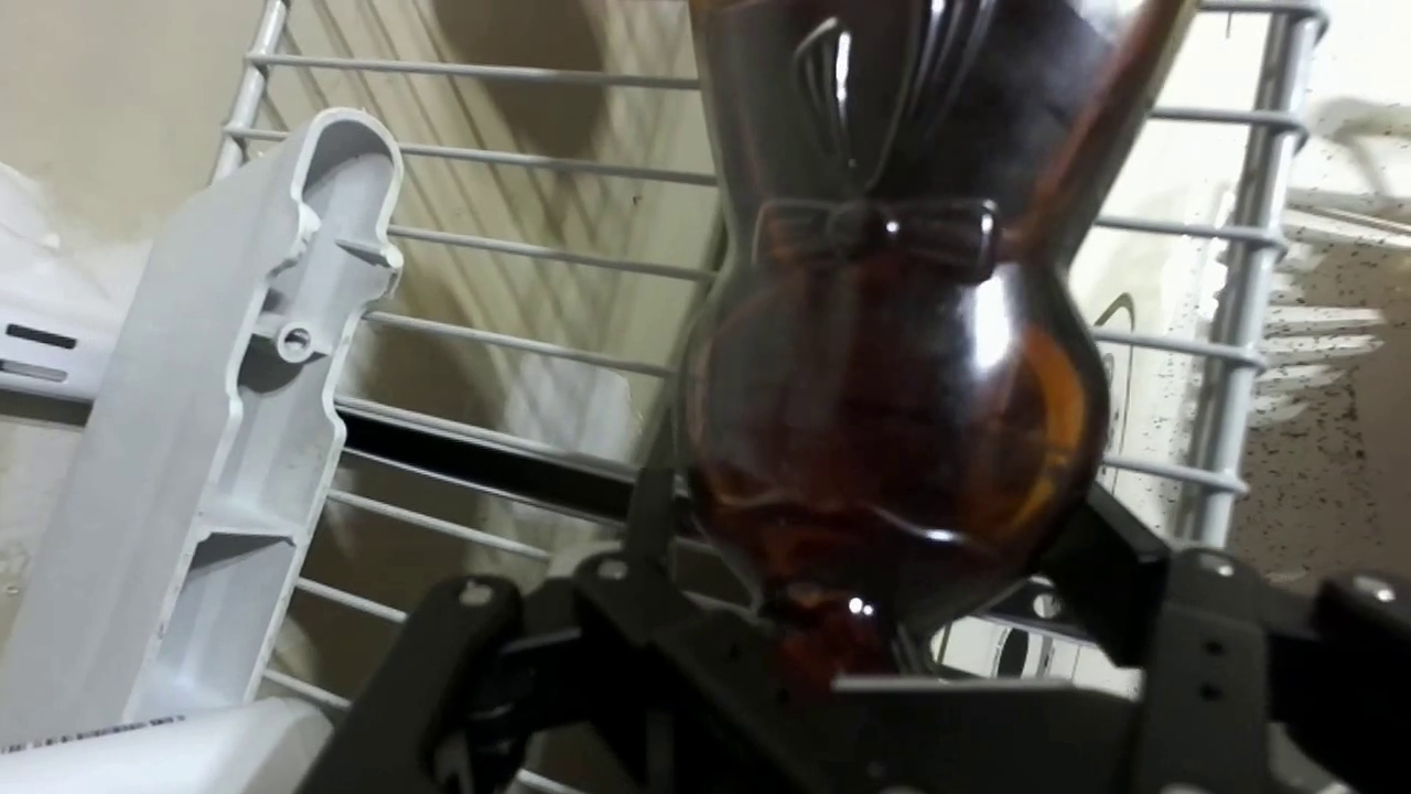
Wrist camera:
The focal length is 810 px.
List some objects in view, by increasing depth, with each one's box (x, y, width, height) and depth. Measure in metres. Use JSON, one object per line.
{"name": "gray wire rack", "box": [212, 0, 1115, 709], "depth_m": 0.162}
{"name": "gray plastic bracket", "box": [0, 109, 403, 635], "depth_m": 0.197}

